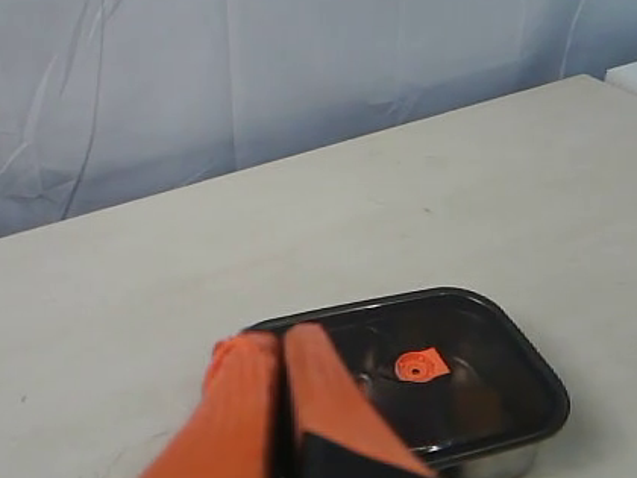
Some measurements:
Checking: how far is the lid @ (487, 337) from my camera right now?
Relative to the camera, the lid @ (487, 337) sits at a depth of 61.6 cm.
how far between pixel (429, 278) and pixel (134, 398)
Pixel (134, 398) lies at a distance from pixel (429, 278) of about 30.9 cm.
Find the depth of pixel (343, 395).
In this image, the depth of pixel (343, 395) is roughly 9.5 cm.
